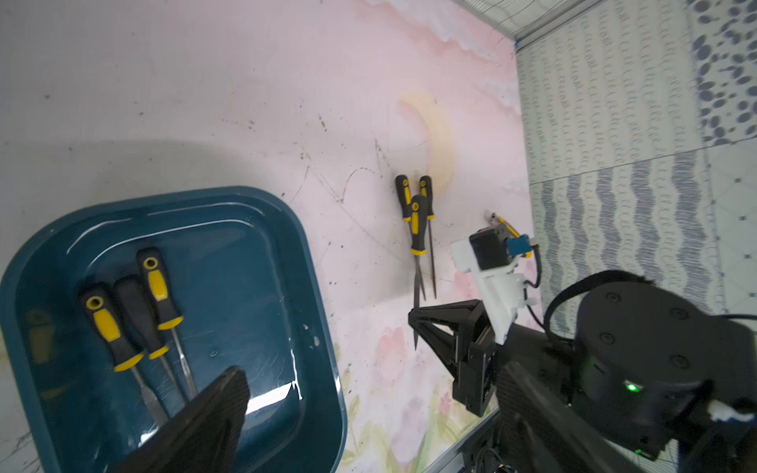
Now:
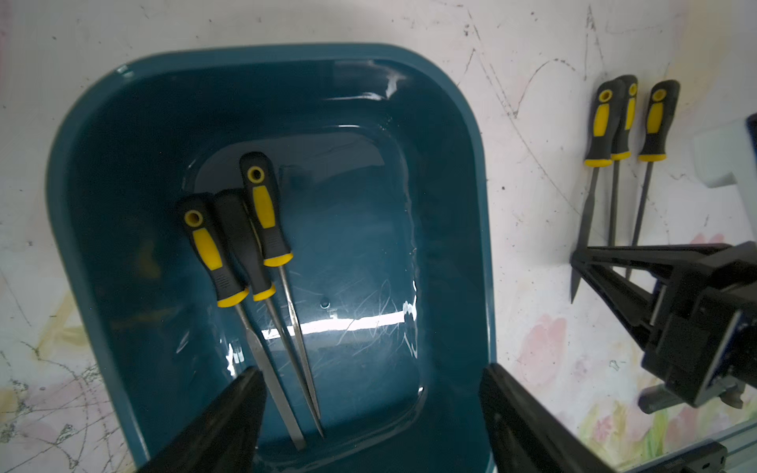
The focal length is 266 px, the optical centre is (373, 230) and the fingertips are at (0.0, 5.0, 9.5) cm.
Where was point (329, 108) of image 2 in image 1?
[207, 211]
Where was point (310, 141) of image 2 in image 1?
[194, 232]
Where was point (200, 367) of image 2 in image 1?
[96, 430]
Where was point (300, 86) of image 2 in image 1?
[185, 206]
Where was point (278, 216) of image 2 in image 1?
[169, 290]
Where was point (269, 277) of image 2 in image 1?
[163, 338]
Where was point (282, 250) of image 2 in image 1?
[173, 315]
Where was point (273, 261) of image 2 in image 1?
[166, 325]
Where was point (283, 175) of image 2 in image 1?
[172, 259]
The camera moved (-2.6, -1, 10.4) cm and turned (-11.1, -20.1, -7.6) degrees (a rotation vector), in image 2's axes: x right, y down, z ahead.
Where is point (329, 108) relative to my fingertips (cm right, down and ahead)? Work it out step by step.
Same point in image 1: (207, 211)
Lens distortion: small, but non-square pixels can throw off triangulation
Depth ~ 15.1 cm
Right of the camera ~ -2.5 cm
Down from the camera ~ -6.5 cm
From the fingertips = (right, down, depth) - fingertips = (-2.5, -6.5, 15.1) - (0.0, 5.0, 9.5) = (-2.5, -11.5, 5.6) cm
Between the fingers? no
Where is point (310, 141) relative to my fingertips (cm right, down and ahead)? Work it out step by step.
Same point in image 1: (194, 232)
Lens distortion: small, but non-square pixels can throw off triangulation
Depth ~ 16.2 cm
Right of the camera ~ -3.8 cm
Down from the camera ~ -5.1 cm
From the fingertips = (right, down, depth) - fingertips = (-3.8, -5.1, 16.2) - (0.0, 5.0, 9.5) = (-3.8, -10.1, 6.7) cm
Between the fingers? no
